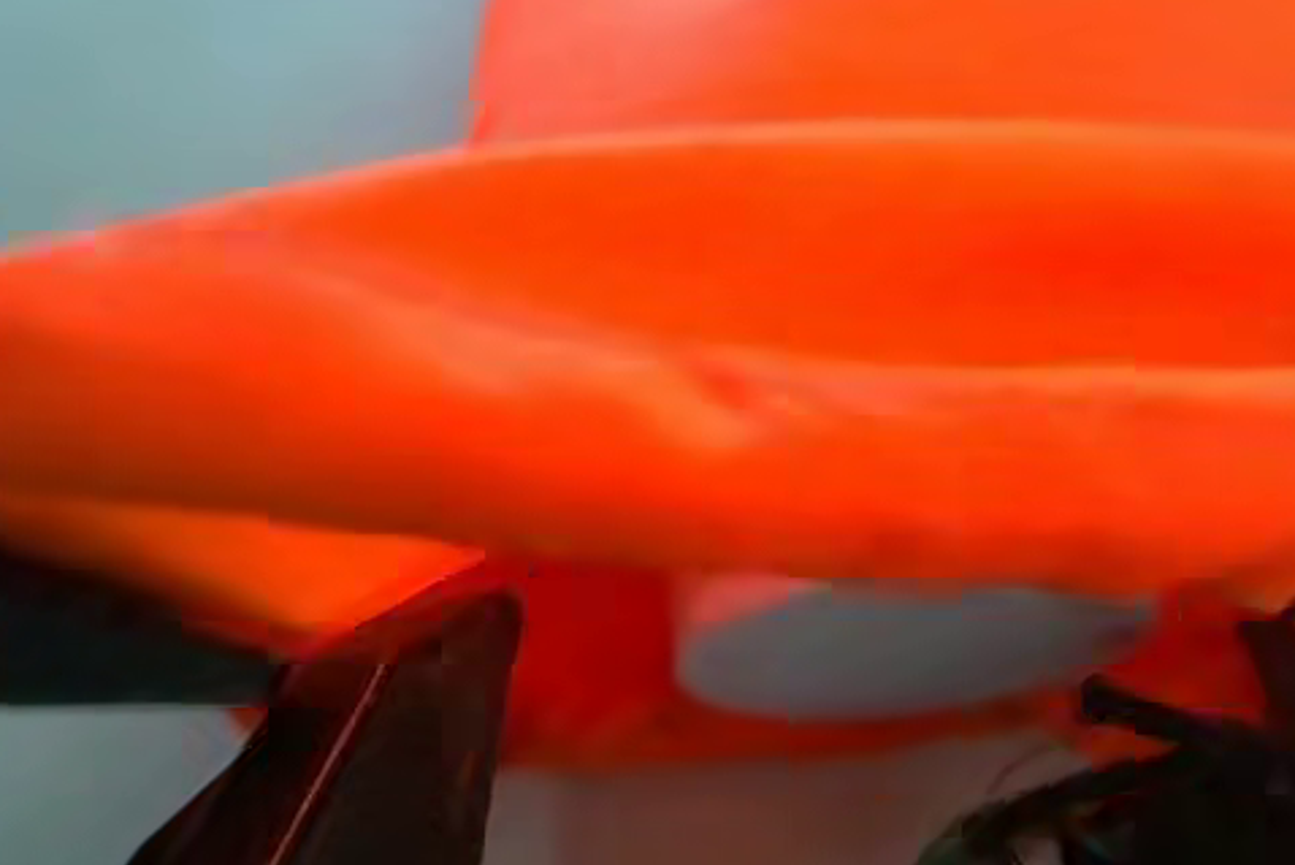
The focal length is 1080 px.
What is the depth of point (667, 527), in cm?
6.4
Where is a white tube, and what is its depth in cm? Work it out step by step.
Position in the image: (879, 646)
Endpoints: (675, 650), (1114, 650)
Size in pixels = 1114 - 675 = 439 px
True size: about 3.8 cm
Depth = focal length * true size / size in pixels = 1080 * 3.8 / 439 = 9.3 cm
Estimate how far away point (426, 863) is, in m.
0.074
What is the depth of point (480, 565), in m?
0.089
